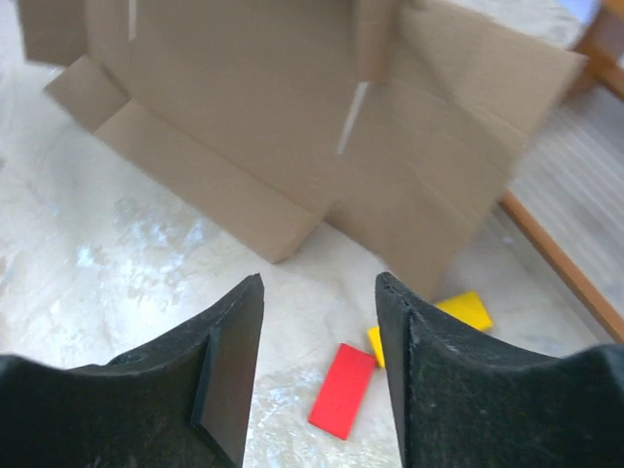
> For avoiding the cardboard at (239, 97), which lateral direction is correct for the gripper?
Right
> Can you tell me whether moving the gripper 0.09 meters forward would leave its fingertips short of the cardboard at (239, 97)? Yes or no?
Yes
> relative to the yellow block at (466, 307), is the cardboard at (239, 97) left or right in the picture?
Left
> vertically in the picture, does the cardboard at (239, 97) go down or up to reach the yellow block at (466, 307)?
Down
